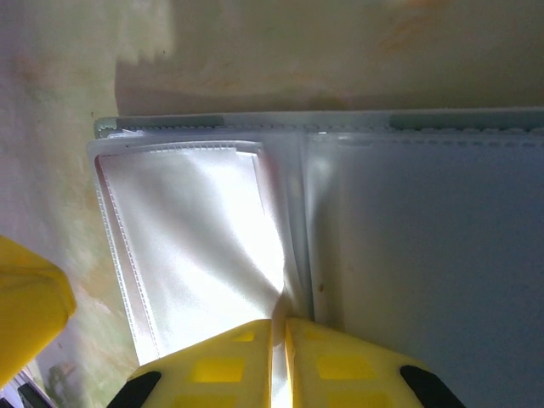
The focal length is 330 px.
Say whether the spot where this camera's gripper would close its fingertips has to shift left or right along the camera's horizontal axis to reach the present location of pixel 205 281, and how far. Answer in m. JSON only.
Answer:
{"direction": "left", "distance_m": 0.023}

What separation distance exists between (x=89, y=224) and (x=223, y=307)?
96 mm

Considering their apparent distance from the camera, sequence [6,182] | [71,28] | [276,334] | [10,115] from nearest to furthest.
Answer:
[276,334]
[71,28]
[10,115]
[6,182]

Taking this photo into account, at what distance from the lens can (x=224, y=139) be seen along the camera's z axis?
8.0 cm

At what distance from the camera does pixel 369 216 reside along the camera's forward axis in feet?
0.223

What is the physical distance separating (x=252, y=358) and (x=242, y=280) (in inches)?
1.05

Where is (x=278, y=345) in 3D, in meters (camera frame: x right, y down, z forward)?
(0.001, 0.039, 0.091)

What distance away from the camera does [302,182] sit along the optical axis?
74 millimetres

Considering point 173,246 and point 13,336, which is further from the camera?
point 173,246

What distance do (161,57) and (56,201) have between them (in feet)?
0.398

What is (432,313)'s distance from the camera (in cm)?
6.7

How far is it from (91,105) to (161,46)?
0.163 feet

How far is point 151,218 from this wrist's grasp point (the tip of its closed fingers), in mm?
54

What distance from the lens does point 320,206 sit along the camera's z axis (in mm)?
74

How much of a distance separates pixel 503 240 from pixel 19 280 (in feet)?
0.356

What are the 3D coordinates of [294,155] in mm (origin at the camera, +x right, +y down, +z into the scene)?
(4, -11, 73)

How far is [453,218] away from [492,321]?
21 millimetres

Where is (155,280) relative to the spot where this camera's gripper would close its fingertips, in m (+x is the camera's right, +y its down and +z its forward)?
(-0.044, -0.009, 0.024)

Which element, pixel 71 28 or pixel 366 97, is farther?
pixel 71 28

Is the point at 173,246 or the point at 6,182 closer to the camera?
the point at 173,246

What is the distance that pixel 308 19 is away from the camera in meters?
0.068

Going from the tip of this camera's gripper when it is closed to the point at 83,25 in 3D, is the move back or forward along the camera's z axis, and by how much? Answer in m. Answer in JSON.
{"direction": "forward", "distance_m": 0.020}

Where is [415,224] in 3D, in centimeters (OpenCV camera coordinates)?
(2.7, 0.4, 6.3)

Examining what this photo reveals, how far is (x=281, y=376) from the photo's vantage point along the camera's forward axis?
0.095m

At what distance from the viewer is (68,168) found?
0.153 metres

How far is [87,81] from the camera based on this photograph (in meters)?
0.122

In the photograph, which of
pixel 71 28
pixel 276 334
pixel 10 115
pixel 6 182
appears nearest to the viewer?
pixel 276 334
